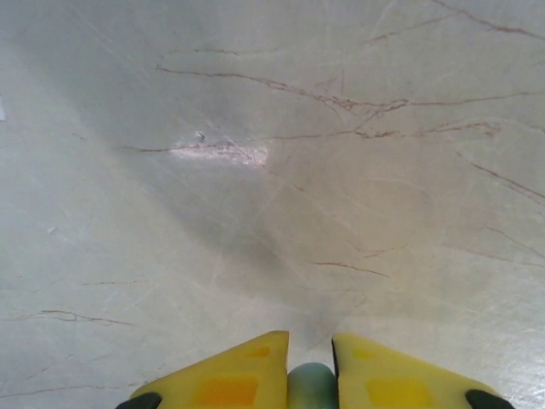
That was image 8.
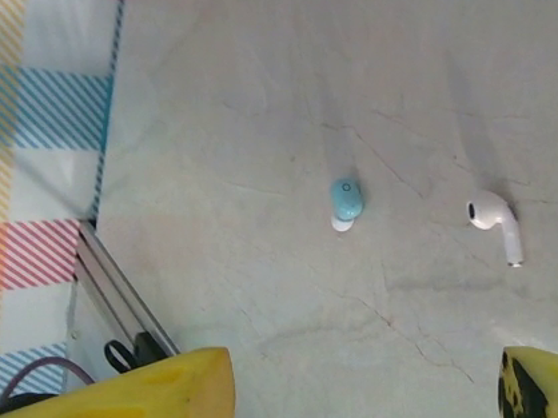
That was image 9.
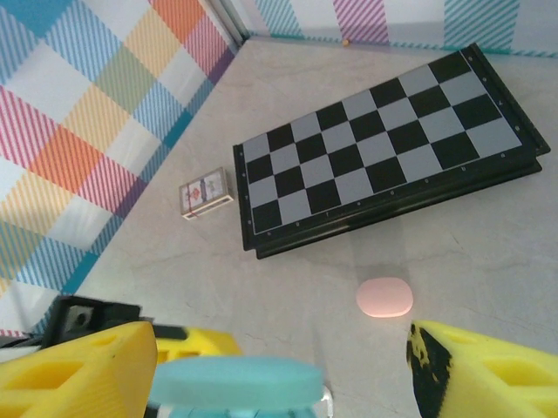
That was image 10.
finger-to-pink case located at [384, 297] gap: 305 mm.
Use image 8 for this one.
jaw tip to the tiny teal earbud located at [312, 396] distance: 13 mm.
